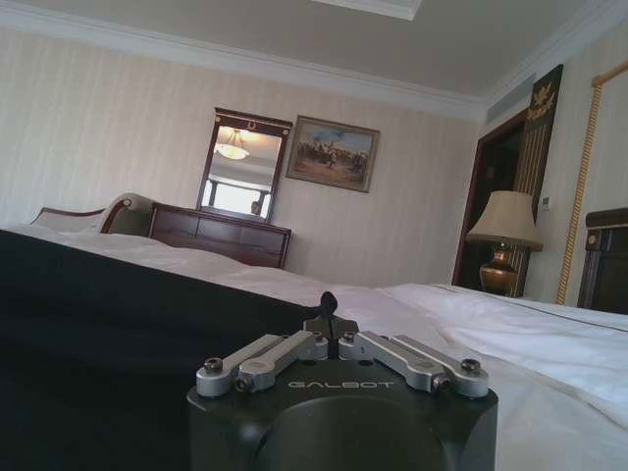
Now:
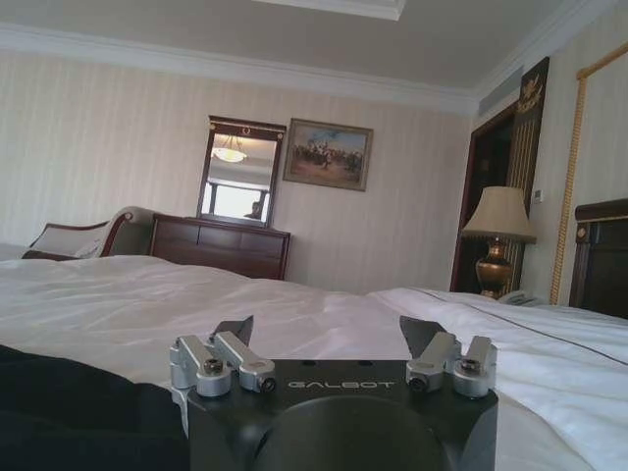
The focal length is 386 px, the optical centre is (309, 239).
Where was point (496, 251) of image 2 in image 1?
[501, 257]
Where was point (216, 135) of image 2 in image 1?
[220, 129]
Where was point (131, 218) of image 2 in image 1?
[130, 205]
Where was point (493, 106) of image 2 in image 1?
[501, 113]
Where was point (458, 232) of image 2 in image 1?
[461, 237]
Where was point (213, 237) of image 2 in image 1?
[212, 230]
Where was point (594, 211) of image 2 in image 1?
[606, 218]
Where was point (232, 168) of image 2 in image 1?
[233, 166]
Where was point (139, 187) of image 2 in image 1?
[140, 177]
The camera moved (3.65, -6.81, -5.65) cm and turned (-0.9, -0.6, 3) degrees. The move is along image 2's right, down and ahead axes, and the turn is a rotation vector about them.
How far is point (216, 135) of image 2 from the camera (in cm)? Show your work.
Same point in image 1: (220, 129)
Lens distortion: small
With the camera's turn undone = (220, 129) rotated by (0.9, 0.6, -3) degrees = (218, 127)
Shift in y = 127 - 135 = -8 px, too small to triangulate
Depth: about 368.7 cm
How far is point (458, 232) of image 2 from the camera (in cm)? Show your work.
Same point in image 1: (461, 237)
Lens distortion: small
With the camera's turn undone = (461, 237) rotated by (0.9, 0.6, -3) degrees = (465, 223)
Shift in y = 223 - 232 = -9 px, too small to triangulate
Depth: about 366.6 cm
